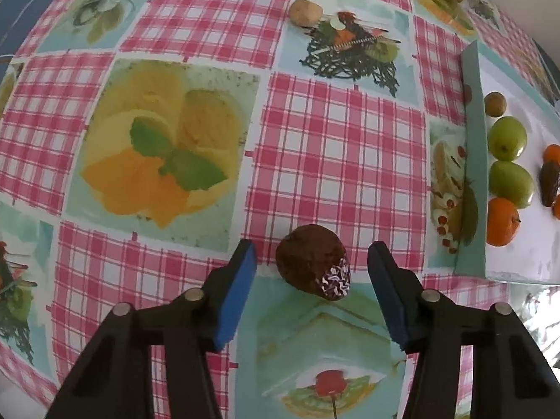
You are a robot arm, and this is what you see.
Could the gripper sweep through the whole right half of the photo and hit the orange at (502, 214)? Yes
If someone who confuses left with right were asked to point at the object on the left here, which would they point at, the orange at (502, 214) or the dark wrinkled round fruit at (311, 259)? The orange
